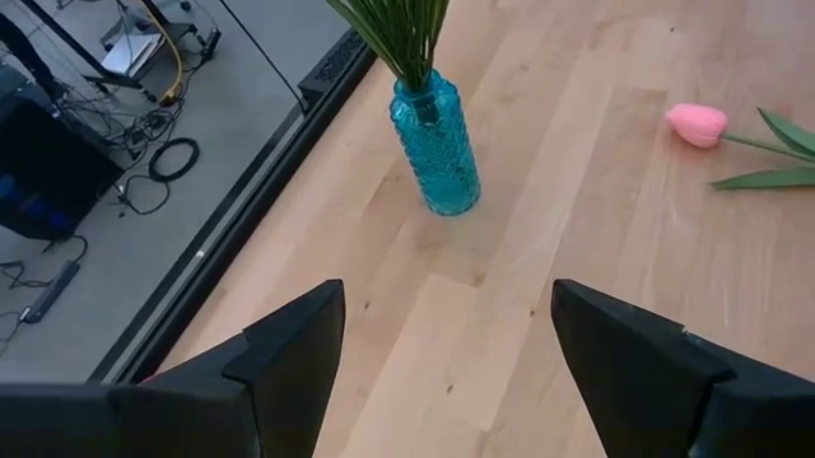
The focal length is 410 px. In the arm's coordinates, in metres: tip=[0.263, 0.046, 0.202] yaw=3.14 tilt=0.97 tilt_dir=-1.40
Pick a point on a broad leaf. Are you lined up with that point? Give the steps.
Broad leaf: at (793, 177)
Where the gripper would land if lowered straight down: (503, 436)
Offset right in the image ~ 0.238 m
Offset up in the image ~ 0.163 m
Image right, in the arm's axes = (cos(yaw), sin(yaw)) = (cos(3.14), sin(3.14)) = (-1.000, 0.002)
Image up, in the arm's axes = (-sin(yaw), cos(yaw)) = (-0.002, -1.000)
Move = offset right * image right + offset up * image up = 0.238 * (-1.000, 0.002) + 0.163 * (-0.002, -1.000) = (-0.238, -0.163) m
Goal = tip + move = (0.263, 0.046) + (-0.238, -0.163) = (0.025, -0.117) m
Distance to move = sqrt((-0.238)**2 + (-0.163)**2) = 0.288 m
Lined up (within 0.02 m)? 0.288 >= 0.02, so no
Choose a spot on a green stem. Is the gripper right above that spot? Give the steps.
Green stem: at (729, 135)
Where the gripper would land if lowered straight down: (503, 436)
Offset right in the image ~ 0.221 m
Offset up in the image ~ 0.223 m
Image right, in the arm's axes = (cos(yaw), sin(yaw)) = (cos(3.14), sin(3.14)) = (-1.000, 0.002)
Image up, in the arm's axes = (-sin(yaw), cos(yaw)) = (-0.002, -1.000)
Move = offset right * image right + offset up * image up = 0.221 * (-1.000, 0.002) + 0.223 * (-0.002, -1.000) = (-0.221, -0.223) m
Goal = tip + move = (0.263, 0.046) + (-0.221, -0.223) = (0.042, -0.177) m
Distance to move = sqrt((-0.221)**2 + (-0.223)**2) = 0.314 m
Lined up (within 0.02 m)? 0.314 >= 0.02, so no
